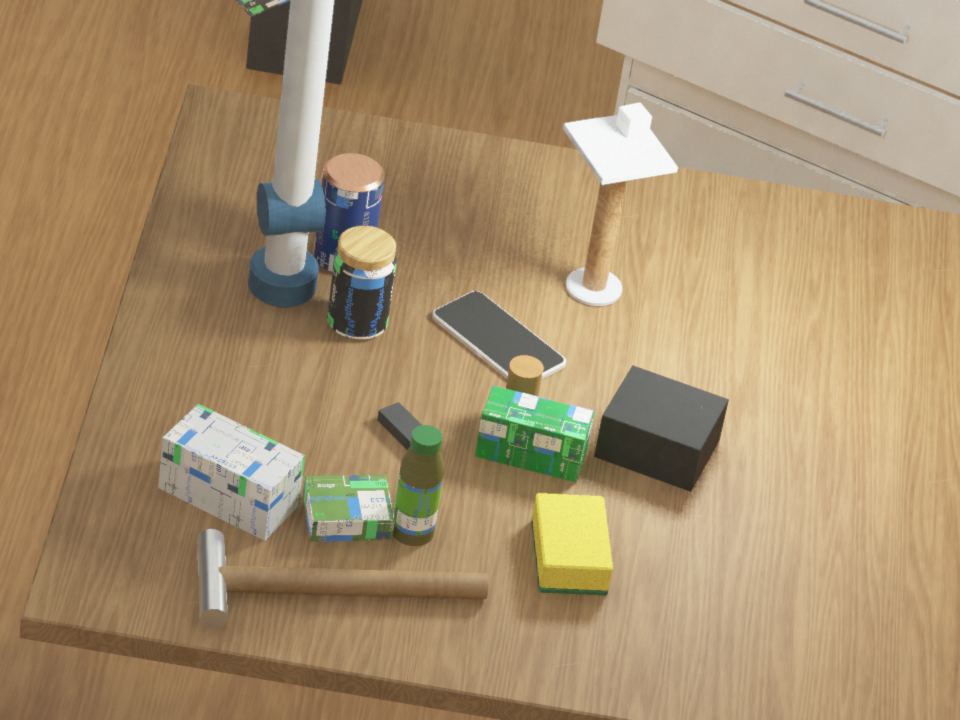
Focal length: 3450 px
What's the z-distance of the cube at (633, 120) from the camera? Measure in m.
3.63
Need depth of the jar at (362, 283) from the camera. Measure in m.
3.59
Based on this photo, what's the distance between the jar at (362, 283) and point (553, 503)? Measure in m.
0.34
How much distance separates the camera from the can at (347, 201)? Measure in m.
3.66
